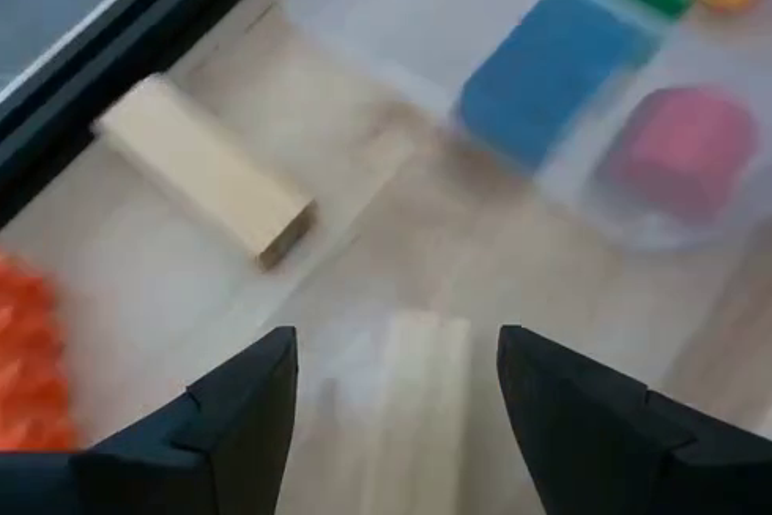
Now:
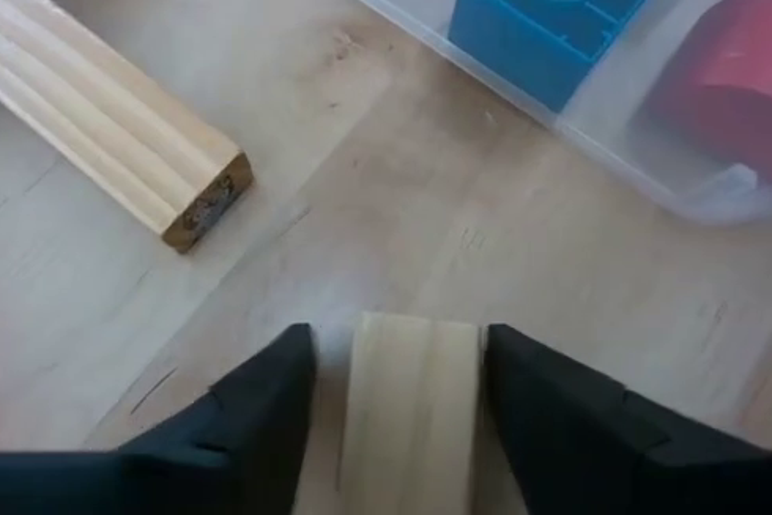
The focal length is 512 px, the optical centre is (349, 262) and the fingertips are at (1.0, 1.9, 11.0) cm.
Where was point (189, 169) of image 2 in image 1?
[278, 210]
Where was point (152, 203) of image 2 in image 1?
[253, 233]
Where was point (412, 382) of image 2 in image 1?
[423, 370]
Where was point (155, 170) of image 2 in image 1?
[254, 210]
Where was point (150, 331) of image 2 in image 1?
[244, 324]
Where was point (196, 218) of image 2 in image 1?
[279, 244]
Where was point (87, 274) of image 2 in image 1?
[201, 285]
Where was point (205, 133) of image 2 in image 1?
[290, 191]
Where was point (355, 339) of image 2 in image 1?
[387, 333]
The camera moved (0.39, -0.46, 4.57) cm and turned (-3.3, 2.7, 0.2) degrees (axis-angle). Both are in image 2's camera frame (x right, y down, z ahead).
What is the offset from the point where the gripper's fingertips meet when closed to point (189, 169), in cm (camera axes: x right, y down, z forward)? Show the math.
Same point in image 1: (278, 210)
Lens distortion: small
Without the rotation = (278, 210) rotated by (3.3, -2.7, -0.2) degrees = (252, 180)
Parallax in x = 252 - 189 = 63 px
Pixels from centre = 252 - 349 = -97 px
Depth = (focal length * move right - pixels from centre * move ahead) / parallax = (512 * 0.39 - (-97) * 4.57) / 63 = (199.68 - (-443.29)) / 63 = 642.97 / 63 = 10.2 cm
Right of the camera = (x - centre x) * depth / focal length = (189 - 349) * 10.2 / 512 = -3.2 cm
Down from the camera = (y - centre y) * depth / focal length = (169 - 262) * 10.2 / 512 = -1.9 cm
From the fingertips = (right, down, depth) - fingertips = (-3.2, -1.9, 10.2) - (1.0, 1.9, 11.0) = (-4.2, -3.8, -0.8) cm
Would the fingertips close on that exact spot? no
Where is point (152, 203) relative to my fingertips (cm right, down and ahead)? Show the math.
Same point in image 1: (253, 233)
Lens distortion: small
Without the rotation = (253, 233) rotated by (3.3, -2.7, -0.2) degrees = (227, 203)
Parallax in x = 227 - 152 = 75 px
Pixels from centre = 227 - 349 = -122 px
Depth = (focal length * move right - pixels from centre * move ahead) / parallax = (512 * 0.39 - (-122) * 4.57) / 75 = (199.68 - (-557.54)) / 75 = 757.22 / 75 = 10.1 cm
Right of the camera = (x - centre x) * depth / focal length = (152 - 349) * 10.1 / 512 = -3.9 cm
Down from the camera = (y - centre y) * depth / focal length = (203 - 262) * 10.1 / 512 = -1.2 cm
From the fingertips = (right, down, depth) - fingertips = (-3.9, -1.2, 10.1) - (1.0, 1.9, 11.0) = (-4.9, -3.1, -0.9) cm
Would the fingertips close on that exact spot? no
